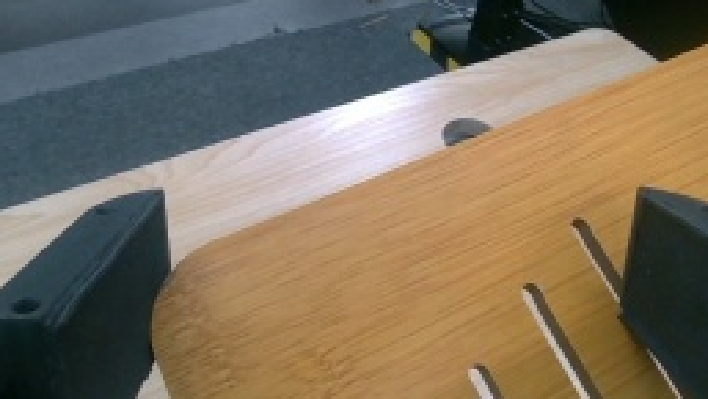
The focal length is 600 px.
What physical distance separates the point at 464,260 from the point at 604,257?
23 millimetres

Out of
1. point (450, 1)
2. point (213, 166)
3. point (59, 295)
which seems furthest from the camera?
point (450, 1)

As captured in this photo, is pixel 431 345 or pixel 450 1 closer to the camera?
pixel 431 345

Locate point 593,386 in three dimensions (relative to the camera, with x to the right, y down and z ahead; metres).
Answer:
(0.035, 0.027, 0.088)

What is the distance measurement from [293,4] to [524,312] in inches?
68.90

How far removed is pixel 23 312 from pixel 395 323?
0.160 ft

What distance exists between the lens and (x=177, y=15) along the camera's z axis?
164.6cm

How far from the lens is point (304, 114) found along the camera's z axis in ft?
4.634

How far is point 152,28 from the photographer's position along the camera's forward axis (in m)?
1.596

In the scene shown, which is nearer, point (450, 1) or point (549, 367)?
point (549, 367)

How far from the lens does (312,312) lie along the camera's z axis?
87 mm

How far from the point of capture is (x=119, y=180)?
17.55 inches

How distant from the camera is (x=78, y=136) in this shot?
4.265 feet

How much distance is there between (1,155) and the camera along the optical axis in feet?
4.081

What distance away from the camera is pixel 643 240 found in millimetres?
86

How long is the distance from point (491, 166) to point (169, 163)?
1.317 ft

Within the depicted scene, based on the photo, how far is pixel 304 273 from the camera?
89 millimetres

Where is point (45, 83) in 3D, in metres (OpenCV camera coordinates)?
(-0.743, -0.279, 1.407)

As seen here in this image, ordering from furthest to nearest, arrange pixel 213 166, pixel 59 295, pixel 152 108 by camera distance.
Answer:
pixel 152 108
pixel 213 166
pixel 59 295

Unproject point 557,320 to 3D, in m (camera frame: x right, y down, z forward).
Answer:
(0.031, 0.018, 0.091)

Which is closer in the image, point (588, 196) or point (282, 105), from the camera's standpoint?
point (588, 196)

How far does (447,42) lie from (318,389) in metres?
1.607

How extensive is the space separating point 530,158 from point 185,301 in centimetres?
5.8
